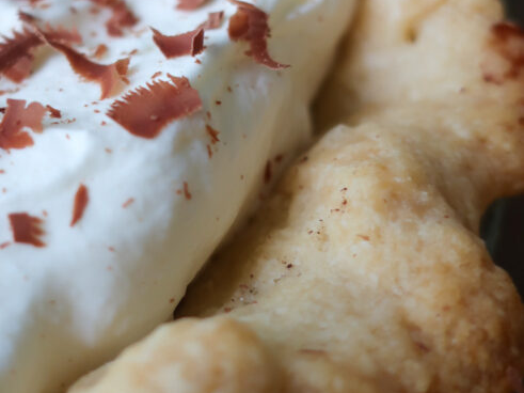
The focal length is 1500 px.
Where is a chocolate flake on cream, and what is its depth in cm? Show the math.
Pixel: (156, 106)
Edge pixels: (112, 119), (196, 92)
Size in pixels = √((196 - 112)² + (119 - 92)²) = 88 px
Physical size ≈ 1.4 cm
Distance from the camera = focal length · physical size / size in pixels = 1500 · 1.4 / 88 = 23.9 cm
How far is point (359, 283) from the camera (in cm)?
23.1
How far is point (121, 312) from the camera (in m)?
0.23
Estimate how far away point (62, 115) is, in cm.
23.5
